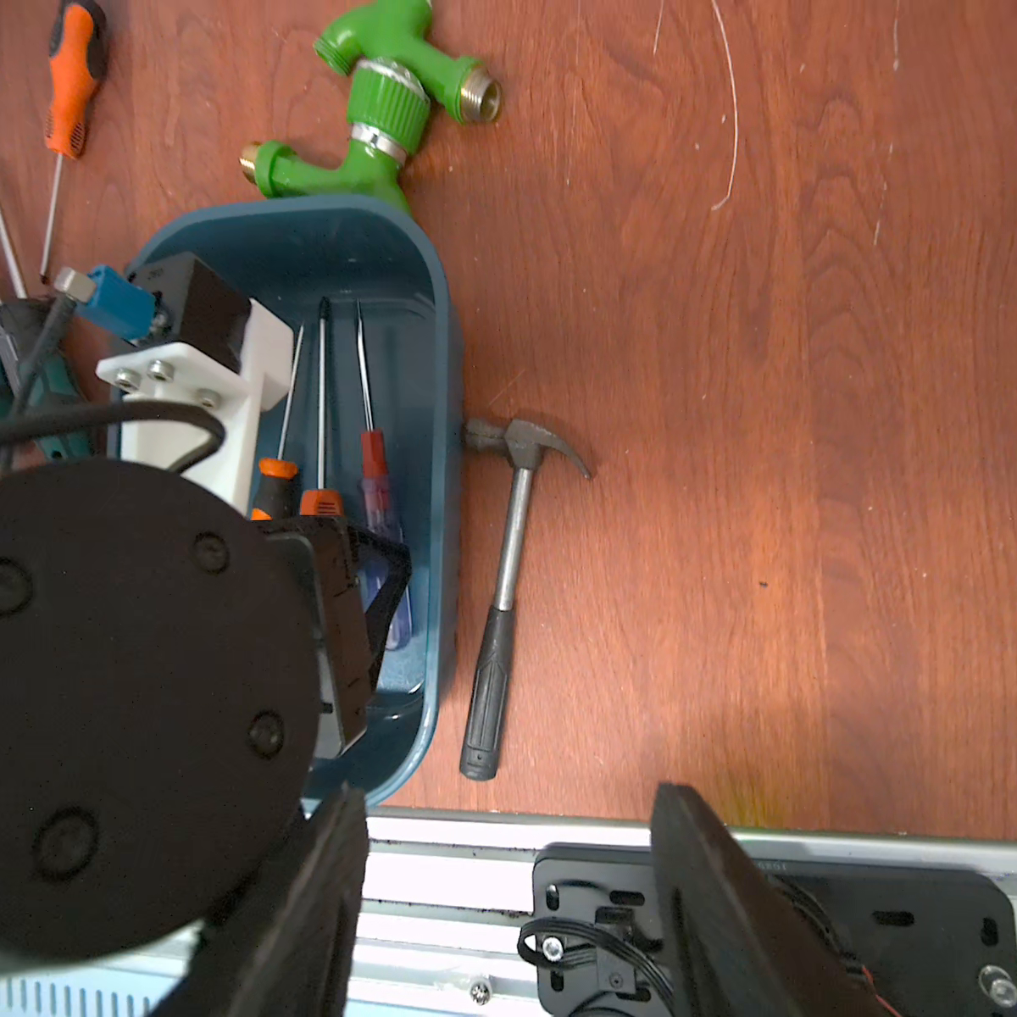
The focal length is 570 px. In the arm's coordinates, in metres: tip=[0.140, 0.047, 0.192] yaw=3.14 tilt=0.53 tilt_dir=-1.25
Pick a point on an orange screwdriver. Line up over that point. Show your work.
Orange screwdriver: pixel (80, 86)
Where the gripper would land: (595, 630)
Gap right in the image ≈ -0.299 m
Gap up in the image ≈ 0.288 m
Image right, in the arm's axes = (cos(yaw), sin(yaw)) = (cos(3.14), sin(3.14)) = (-1.000, 0.002)
Image up, in the arm's axes = (-sin(yaw), cos(yaw)) = (-0.002, -1.000)
Move = gap right × image right + gap up × image up = -0.299 × (-1.000, 0.002) + 0.288 × (-0.002, -1.000) = (0.298, -0.289) m
New position = tip + move = (0.140, 0.047) + (0.298, -0.289) = (0.438, -0.242) m
Distance to move = √(0.298² + (-0.289)²) = 0.415 m
Already lined up (within 0.02 m)? 0.415 ≥ 0.02, so no
